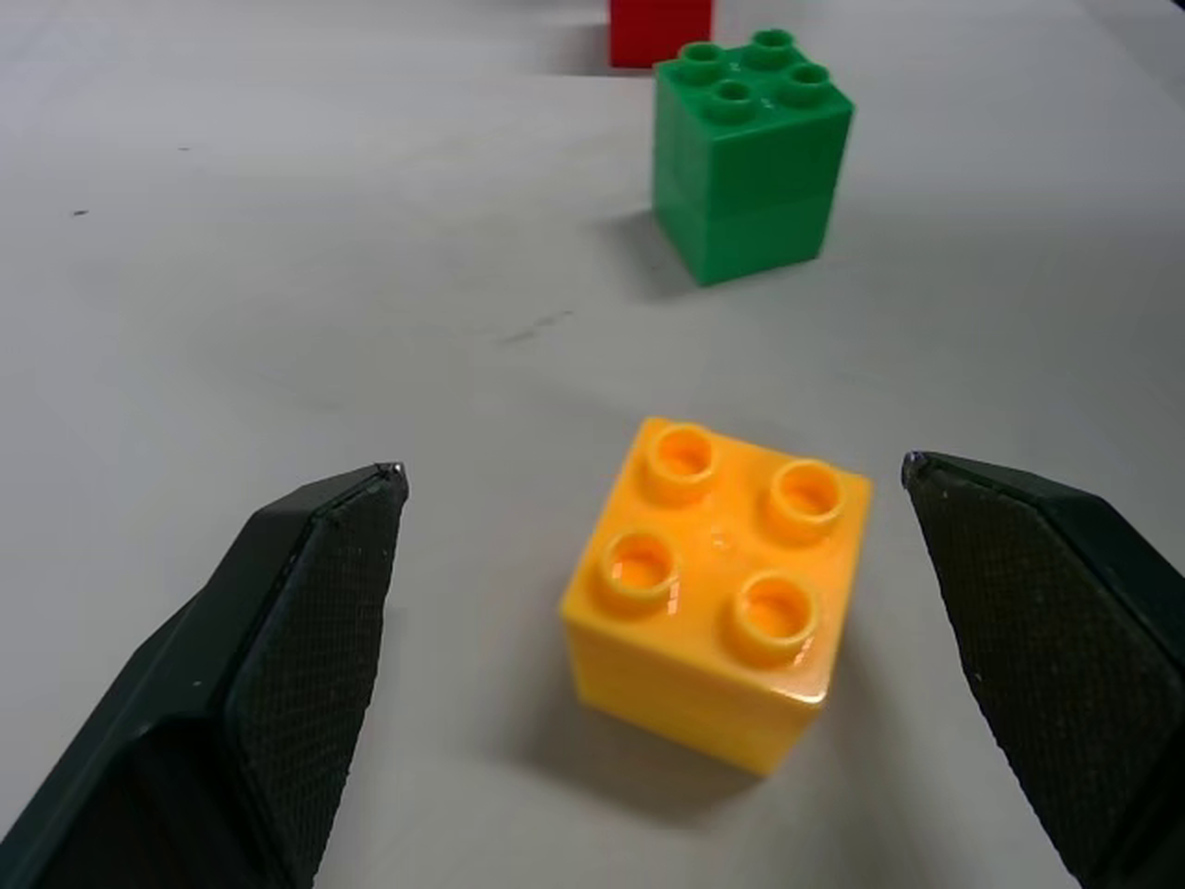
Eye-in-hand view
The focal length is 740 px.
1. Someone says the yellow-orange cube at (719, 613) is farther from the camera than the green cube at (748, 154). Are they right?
no
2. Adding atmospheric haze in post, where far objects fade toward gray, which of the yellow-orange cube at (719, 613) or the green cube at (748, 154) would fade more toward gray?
the green cube
